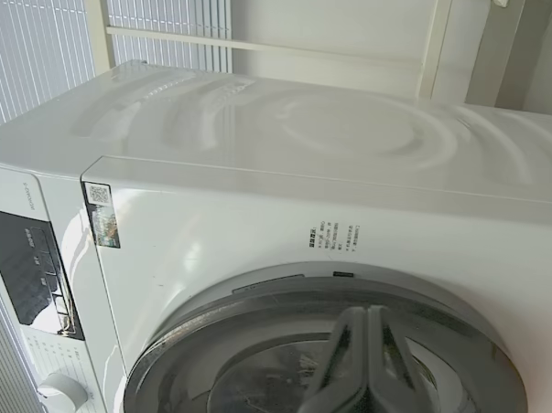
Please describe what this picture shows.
The picture shows a front-loading washing machine seen from above its front, with a dark gripper in the foreground and a pale frame behind the machine.

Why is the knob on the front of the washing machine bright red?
The knob is white, not red.

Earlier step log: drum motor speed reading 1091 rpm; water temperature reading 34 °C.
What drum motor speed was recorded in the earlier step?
1091 rpm

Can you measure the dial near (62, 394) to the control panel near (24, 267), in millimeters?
197 millimeters.

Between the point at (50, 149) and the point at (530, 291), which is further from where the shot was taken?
The point at (50, 149).

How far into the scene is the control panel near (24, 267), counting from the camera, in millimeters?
530 millimeters.

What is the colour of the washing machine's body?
The body of the washing machine is white.

